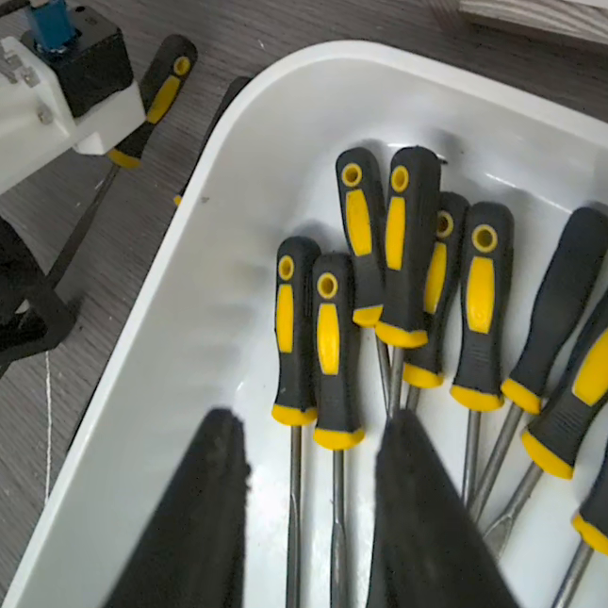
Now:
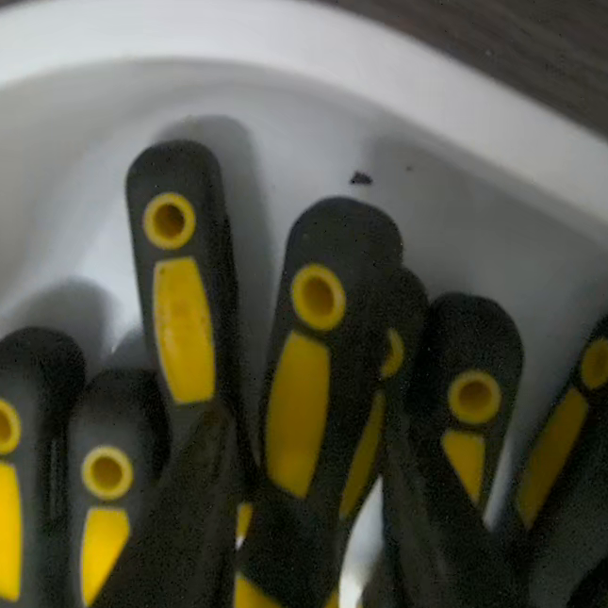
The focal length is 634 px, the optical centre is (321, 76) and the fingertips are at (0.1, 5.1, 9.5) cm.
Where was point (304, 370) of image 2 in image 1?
[396, 211]
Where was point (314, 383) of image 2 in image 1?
[399, 215]
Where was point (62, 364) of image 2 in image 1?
[312, 247]
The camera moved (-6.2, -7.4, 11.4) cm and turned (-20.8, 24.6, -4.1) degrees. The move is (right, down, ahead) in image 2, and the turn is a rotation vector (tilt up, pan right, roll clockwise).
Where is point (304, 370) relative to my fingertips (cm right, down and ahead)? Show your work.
Same point in image 1: (396, 211)
Lens distortion: small
Corrected for the turn = (396, 211) rotated by (20.8, -24.6, 4.1) degrees = (113, -30)
Disparity in y = -30 - 370 = -400 px
Pixels from centre = -30 - 76 = -106 px
Depth = (focal length · move down - pixels from centre · move ahead) / disparity = (634 · (-7.4) - (-106) · 11.4) / (-400) = (-4691.6 - (-1208.4)) / (-400) = -3483.2 / (-400) = 8.7 cm
Right of the camera ≈ -0.2 cm
Down from the camera ≈ 3.8 cm
Offset = (right, down, depth) - fingertips = (-0.2, 3.8, 8.7) - (0.1, 5.1, 9.5) = (-0.3, -1.3, -0.8) cm
Between the fingers? maybe
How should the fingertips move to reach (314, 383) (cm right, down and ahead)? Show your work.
Same point in image 1: (399, 215)
Lens distortion: small
Corrected for the turn = (399, 215) rotated by (20.8, -24.6, 4.1) degrees = (116, -25)
Disparity in y = -25 - 383 = -408 px
Pixels from centre = -25 - 76 = -101 px
Depth = (focal length · move down - pixels from centre · move ahead) / disparity = (634 · (-7.4) - (-101) · 11.4) / (-408) = (-4691.6 - (-1151.4)) / (-408) = -3540.2 / (-408) = 8.7 cm
Right of the camera ≈ -0.1 cm
Down from the camera ≈ 3.9 cm
Offset = (right, down, depth) - fingertips = (-0.1, 3.9, 8.7) - (0.1, 5.1, 9.5) = (-0.2, -1.2, -0.8) cm
Between the fingers? maybe
